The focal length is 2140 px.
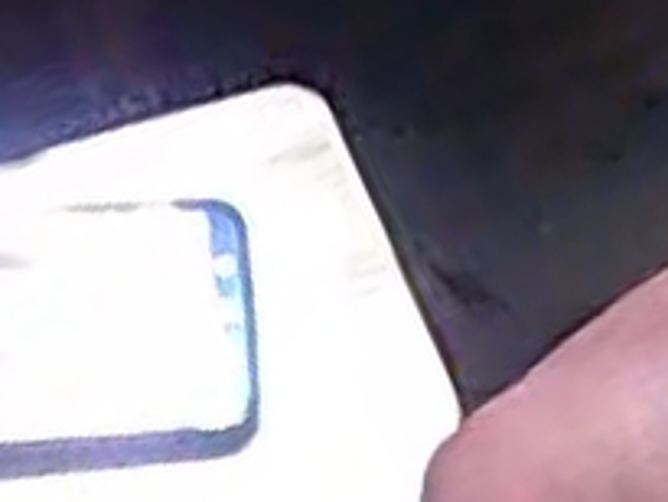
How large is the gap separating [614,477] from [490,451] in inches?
0.79

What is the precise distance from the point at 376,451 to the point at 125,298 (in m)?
0.09

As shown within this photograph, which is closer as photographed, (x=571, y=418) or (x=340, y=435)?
(x=571, y=418)

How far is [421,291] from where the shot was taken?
0.66 m

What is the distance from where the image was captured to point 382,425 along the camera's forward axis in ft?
2.03

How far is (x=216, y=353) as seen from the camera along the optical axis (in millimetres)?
632

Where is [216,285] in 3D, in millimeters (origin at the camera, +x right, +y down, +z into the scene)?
(-35, 10, 642)

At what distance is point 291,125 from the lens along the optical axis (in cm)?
66.7

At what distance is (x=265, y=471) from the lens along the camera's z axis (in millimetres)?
617

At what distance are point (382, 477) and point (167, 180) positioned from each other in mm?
119

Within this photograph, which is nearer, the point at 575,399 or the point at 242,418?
the point at 575,399

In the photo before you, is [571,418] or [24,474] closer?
[571,418]

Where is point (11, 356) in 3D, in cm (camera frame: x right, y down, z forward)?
(-9.4, 3.1, 63.4)

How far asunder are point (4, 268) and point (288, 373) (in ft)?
0.30

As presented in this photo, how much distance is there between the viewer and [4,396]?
62.8 centimetres

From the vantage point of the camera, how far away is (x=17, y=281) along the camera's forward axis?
0.64 meters

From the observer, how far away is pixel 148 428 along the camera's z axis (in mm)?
626

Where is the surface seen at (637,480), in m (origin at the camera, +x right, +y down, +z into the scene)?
(0.039, 0.030, 0.275)

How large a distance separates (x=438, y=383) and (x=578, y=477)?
1.145ft

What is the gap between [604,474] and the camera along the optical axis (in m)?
0.28
